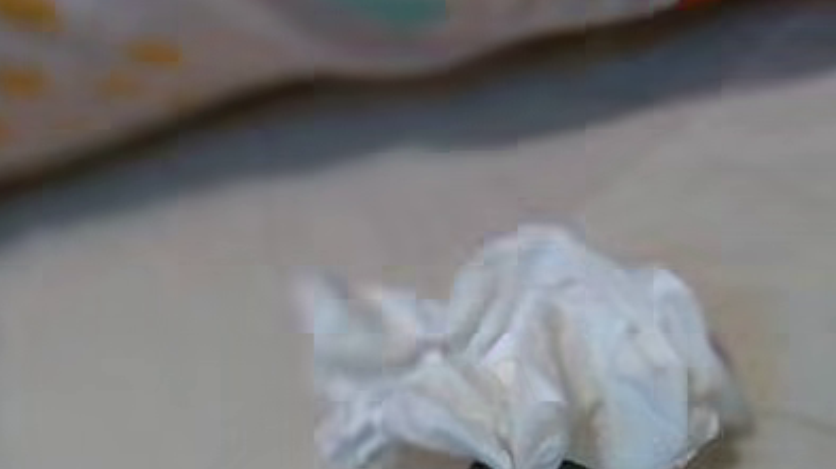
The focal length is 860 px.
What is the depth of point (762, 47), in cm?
19.3
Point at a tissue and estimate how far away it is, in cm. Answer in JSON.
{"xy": [514, 370], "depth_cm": 11.1}
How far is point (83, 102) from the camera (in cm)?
22.3
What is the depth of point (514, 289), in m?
0.120
